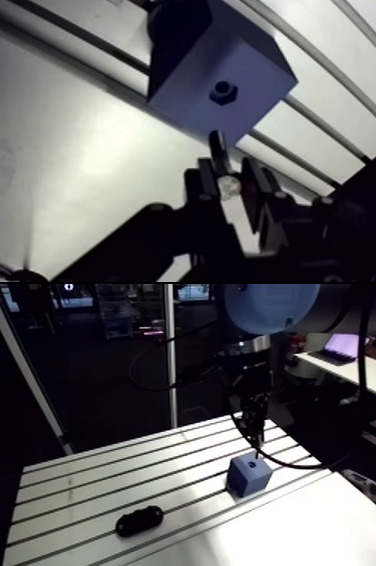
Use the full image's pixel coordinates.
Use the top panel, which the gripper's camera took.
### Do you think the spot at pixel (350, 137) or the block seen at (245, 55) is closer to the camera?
block seen at (245, 55)

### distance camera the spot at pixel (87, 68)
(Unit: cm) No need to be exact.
30

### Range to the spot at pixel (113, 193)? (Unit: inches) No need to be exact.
15

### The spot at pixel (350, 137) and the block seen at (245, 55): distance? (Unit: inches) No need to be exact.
8

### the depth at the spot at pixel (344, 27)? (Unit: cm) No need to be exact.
28

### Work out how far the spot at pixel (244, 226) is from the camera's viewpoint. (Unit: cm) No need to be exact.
44

